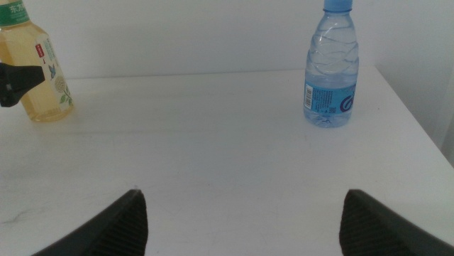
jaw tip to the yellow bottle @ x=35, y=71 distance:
41.7 centimetres
